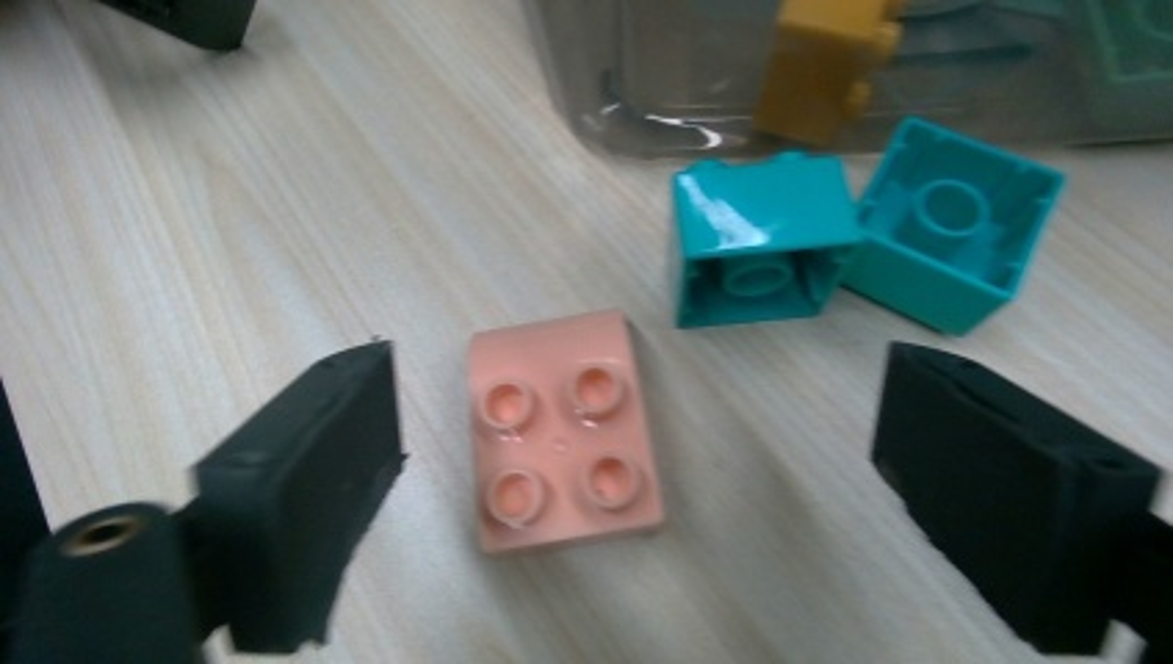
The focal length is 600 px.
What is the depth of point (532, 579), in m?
0.118
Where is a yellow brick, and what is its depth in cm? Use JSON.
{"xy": [817, 65], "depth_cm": 12.5}
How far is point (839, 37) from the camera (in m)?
0.118
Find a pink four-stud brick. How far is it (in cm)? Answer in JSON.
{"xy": [560, 430], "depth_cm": 10.9}
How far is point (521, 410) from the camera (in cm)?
10.8
